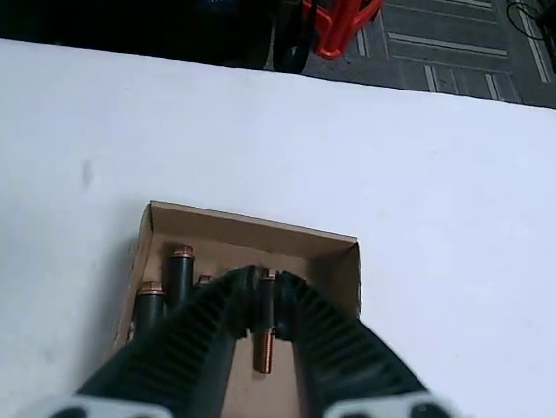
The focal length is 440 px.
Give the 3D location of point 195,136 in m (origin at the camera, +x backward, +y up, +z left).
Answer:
(-0.368, 0.061, 0.068)

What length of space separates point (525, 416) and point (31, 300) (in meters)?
0.369

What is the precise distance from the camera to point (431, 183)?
15.78 inches

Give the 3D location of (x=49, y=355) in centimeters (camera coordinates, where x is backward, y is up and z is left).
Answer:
(-29.4, -9.6, 15.1)

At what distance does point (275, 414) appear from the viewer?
0.307m

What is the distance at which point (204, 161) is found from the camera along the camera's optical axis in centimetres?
36.3

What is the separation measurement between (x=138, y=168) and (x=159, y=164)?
1.7 cm

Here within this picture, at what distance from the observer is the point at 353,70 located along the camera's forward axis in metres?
1.279

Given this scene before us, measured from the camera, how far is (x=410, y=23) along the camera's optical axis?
1398 millimetres

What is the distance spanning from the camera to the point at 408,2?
4.679 ft

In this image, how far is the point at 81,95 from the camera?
356 mm

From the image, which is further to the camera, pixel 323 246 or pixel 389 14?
pixel 389 14

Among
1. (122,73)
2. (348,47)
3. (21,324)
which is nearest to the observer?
(21,324)

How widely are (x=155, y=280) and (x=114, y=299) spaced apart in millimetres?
30

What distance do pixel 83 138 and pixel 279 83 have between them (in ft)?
0.573

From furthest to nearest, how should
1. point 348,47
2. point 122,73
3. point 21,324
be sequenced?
point 348,47 → point 122,73 → point 21,324

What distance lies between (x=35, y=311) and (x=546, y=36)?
5.644 ft

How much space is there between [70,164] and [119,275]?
9.4 cm

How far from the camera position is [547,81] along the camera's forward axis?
143.5 centimetres

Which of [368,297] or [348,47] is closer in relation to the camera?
[368,297]

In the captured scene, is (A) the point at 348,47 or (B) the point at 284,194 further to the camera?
(A) the point at 348,47

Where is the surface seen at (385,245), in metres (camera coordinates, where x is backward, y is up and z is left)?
(-0.372, -0.030, -0.089)

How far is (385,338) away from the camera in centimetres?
34.7
